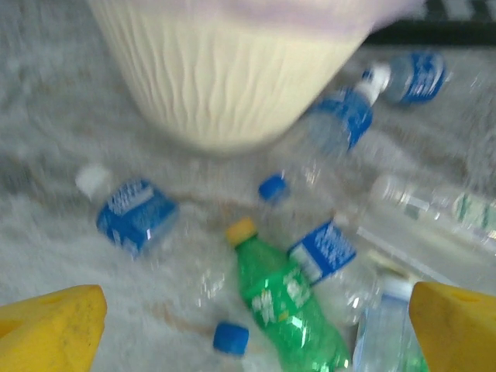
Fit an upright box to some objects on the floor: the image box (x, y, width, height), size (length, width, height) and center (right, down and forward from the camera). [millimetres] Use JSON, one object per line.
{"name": "clear plastic water bottle", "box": [75, 164, 104, 94], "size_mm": [96, 57, 63], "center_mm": [-115, 20, 286]}

